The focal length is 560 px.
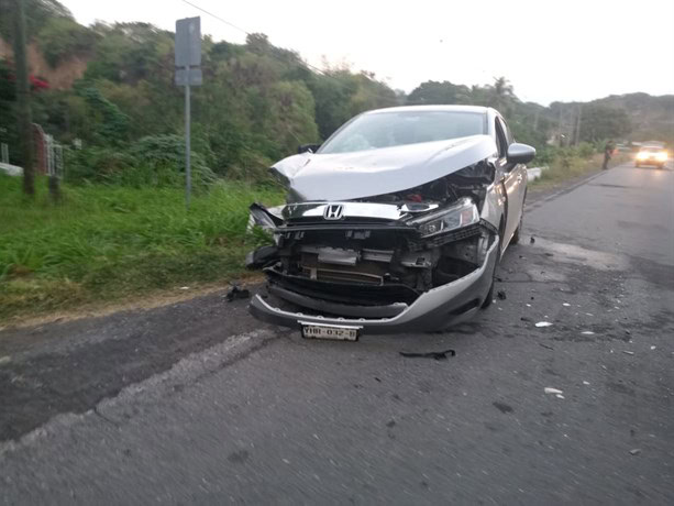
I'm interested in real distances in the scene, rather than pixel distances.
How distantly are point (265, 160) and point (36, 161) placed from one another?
6.27 meters

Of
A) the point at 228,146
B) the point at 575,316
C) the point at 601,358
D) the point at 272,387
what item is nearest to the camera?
the point at 272,387

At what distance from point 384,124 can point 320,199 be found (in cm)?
196

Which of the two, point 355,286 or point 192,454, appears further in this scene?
point 355,286

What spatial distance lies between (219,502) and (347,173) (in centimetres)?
259

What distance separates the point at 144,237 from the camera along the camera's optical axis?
21.8ft

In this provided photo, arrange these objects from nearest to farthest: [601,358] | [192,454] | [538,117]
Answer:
1. [192,454]
2. [601,358]
3. [538,117]

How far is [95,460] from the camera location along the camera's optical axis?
262 cm

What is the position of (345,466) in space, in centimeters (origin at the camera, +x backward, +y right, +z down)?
(-263, 4, 100)

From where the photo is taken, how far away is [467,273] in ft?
13.3

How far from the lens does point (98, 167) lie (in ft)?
37.2

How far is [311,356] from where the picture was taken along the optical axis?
3846 millimetres

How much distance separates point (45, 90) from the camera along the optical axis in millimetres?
18959

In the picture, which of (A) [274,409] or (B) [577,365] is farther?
(B) [577,365]

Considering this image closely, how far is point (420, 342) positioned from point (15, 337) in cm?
296

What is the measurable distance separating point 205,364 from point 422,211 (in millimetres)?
1771

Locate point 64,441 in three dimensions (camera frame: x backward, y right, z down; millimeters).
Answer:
(-2768, -1345, 930)

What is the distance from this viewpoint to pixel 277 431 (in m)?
2.92

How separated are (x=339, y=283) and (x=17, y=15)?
712cm

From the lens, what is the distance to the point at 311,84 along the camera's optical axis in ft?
134

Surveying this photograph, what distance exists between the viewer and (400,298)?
3741 millimetres

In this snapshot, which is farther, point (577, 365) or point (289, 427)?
point (577, 365)

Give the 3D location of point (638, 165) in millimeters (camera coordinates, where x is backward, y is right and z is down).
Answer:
(-39207, 21034, -6104)
